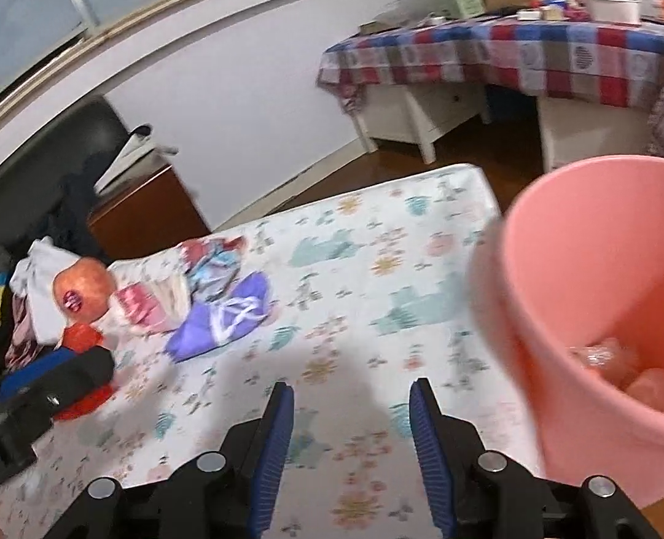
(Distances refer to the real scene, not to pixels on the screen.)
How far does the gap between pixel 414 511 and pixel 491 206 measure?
0.739 feet

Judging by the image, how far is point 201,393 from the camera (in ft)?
0.819

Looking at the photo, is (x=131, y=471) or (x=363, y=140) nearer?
(x=131, y=471)

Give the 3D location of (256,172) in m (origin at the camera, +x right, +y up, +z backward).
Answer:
(-0.309, 0.398, -1.487)

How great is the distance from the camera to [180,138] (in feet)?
4.141

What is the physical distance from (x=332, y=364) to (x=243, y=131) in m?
1.351

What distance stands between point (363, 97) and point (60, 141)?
116.8 centimetres

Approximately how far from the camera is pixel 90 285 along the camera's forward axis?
382 millimetres

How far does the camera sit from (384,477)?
0.159 meters

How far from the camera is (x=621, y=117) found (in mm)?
672

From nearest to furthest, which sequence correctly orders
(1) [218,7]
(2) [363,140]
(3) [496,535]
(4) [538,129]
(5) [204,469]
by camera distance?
1. (3) [496,535]
2. (5) [204,469]
3. (1) [218,7]
4. (4) [538,129]
5. (2) [363,140]

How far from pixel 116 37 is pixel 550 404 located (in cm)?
141.2

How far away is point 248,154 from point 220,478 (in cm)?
149.0

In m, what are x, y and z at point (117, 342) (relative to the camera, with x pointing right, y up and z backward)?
(-0.227, -0.073, -0.346)

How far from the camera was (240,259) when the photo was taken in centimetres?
35.6

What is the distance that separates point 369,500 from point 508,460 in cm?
10.5

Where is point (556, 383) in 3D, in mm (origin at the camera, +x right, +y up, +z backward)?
(94, -47, -133)

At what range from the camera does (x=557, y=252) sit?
0.232 m

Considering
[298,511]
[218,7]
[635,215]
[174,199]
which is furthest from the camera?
[218,7]

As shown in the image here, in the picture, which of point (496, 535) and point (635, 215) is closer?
point (496, 535)

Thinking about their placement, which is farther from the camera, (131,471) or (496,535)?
(131,471)

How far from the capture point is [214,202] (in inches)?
56.67

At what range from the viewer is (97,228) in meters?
0.550
